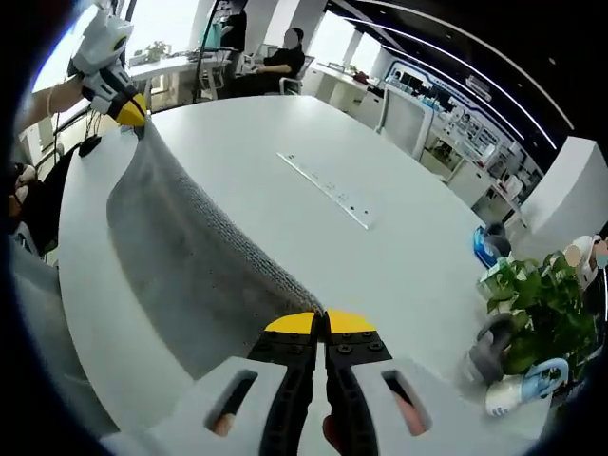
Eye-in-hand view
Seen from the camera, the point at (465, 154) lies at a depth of 186.5 cm.
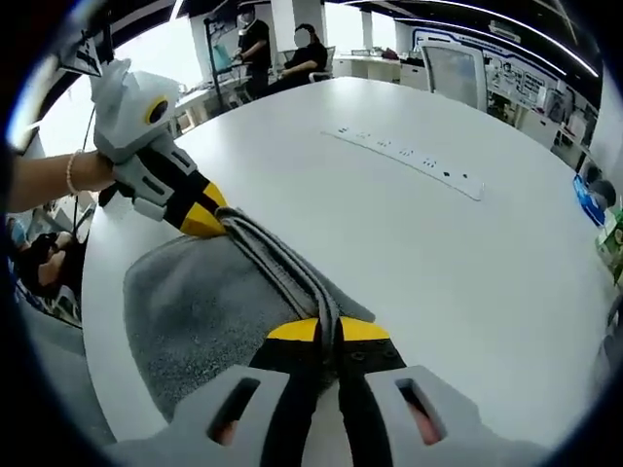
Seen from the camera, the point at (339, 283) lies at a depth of 16.2 cm.
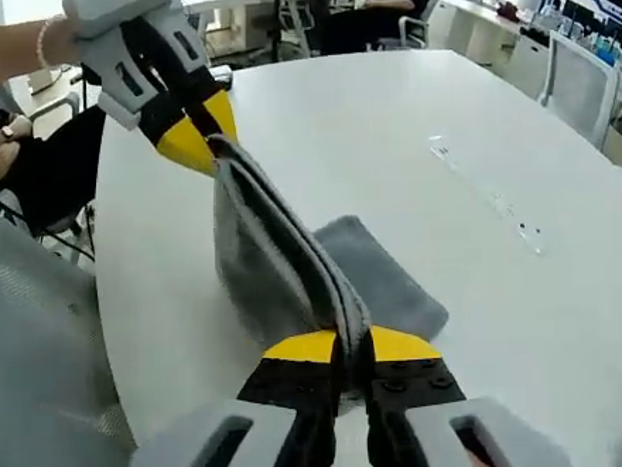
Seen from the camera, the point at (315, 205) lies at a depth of 40.1 cm.
